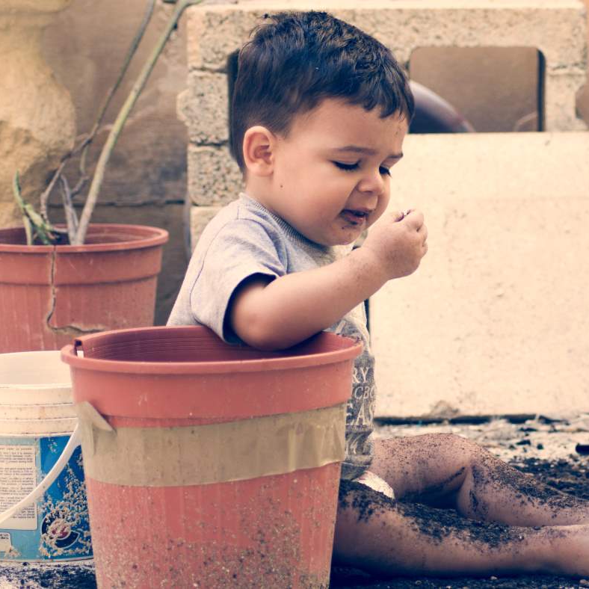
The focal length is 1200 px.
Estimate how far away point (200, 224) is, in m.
3.502
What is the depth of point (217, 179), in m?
3.504
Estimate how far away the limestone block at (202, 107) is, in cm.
351.0
